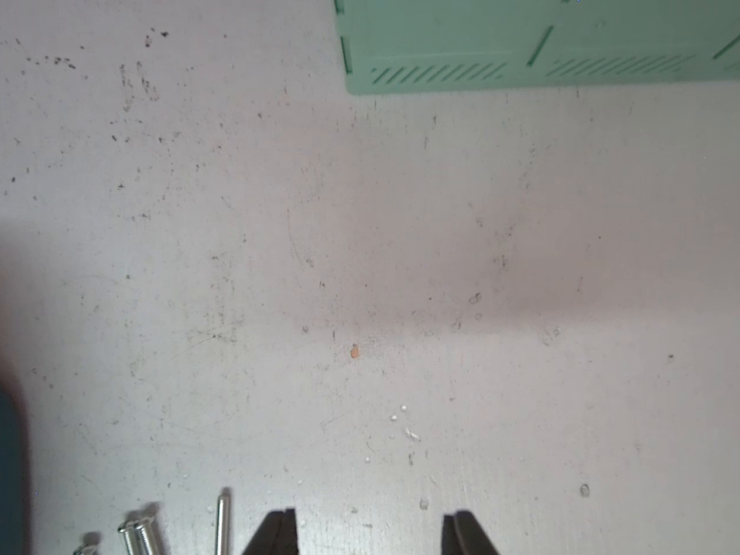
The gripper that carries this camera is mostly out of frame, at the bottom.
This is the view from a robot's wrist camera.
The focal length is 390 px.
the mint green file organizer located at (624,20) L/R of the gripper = right
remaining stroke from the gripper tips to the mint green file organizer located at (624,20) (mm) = 119
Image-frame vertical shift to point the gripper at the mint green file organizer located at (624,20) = up
